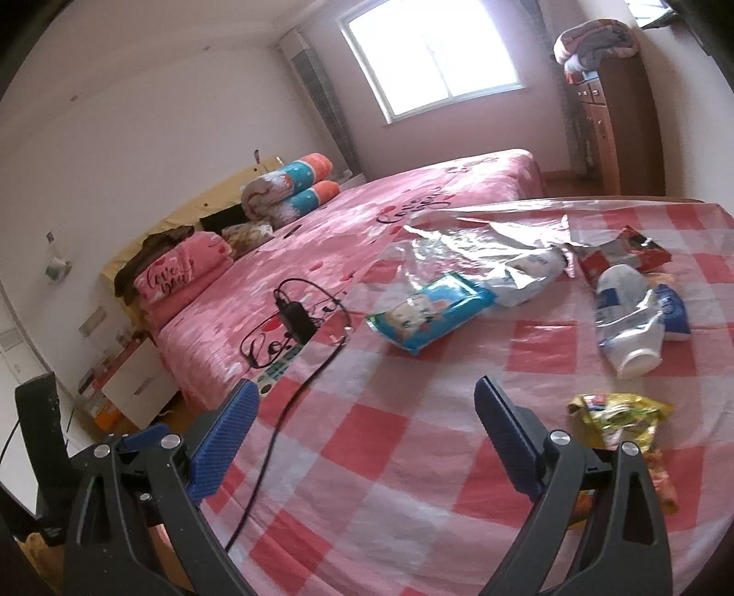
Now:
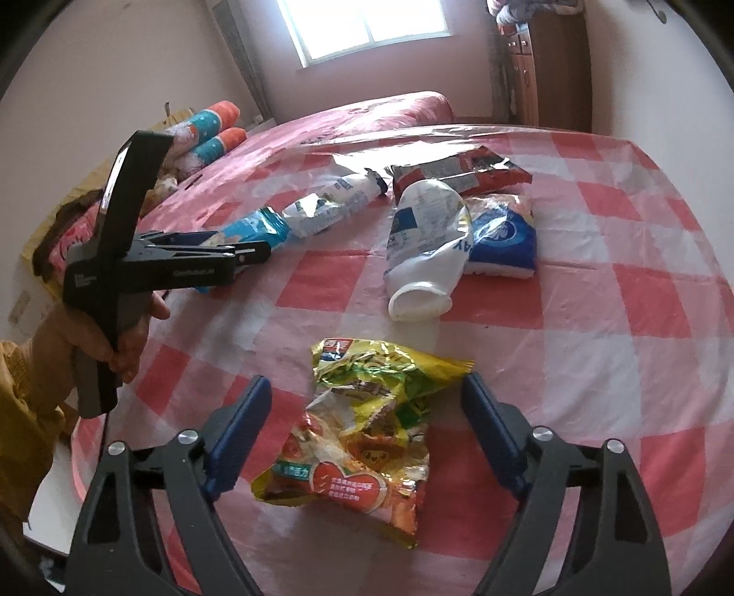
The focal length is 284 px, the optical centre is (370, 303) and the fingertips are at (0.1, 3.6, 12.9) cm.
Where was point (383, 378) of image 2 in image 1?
[648, 417]
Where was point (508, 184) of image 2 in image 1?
[660, 264]
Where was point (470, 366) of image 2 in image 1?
[672, 405]
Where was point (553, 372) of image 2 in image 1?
[705, 403]
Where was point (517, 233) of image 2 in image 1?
[677, 306]
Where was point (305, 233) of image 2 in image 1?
[514, 303]
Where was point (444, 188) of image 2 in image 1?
[636, 273]
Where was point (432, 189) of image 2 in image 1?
[628, 274]
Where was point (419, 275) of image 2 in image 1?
[641, 344]
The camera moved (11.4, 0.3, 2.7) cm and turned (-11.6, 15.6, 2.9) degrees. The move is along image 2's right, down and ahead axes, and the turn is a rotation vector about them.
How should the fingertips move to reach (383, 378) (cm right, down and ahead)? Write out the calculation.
Same point in image 1: (648, 417)
Lens distortion: too large to triangulate
Depth by eye ~ 10.3 cm
Right of the camera = (x - centre x) * depth / focal length = (383 - 370) * 10.3 / 284 = 0.5 cm
Down from the camera = (y - centre y) * depth / focal length = (378 - 303) * 10.3 / 284 = 2.7 cm
Offset = (right, down, depth) - fingertips = (0.5, 2.7, 10.3) - (0.1, 3.6, 12.9) = (0.4, -0.9, -2.6) cm
Between the fingers? maybe
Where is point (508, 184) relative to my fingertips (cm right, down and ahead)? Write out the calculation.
Same point in image 1: (660, 264)
Lens distortion: too large to triangulate
Depth by eye ~ 18.4 cm
Right of the camera ~ 10.6 cm
Down from the camera ~ -9.2 cm
Offset = (right, down, depth) - fingertips = (10.6, -9.2, 18.4) - (0.1, 3.6, 12.9) = (10.5, -12.8, 5.5) cm
Between the fingers? no
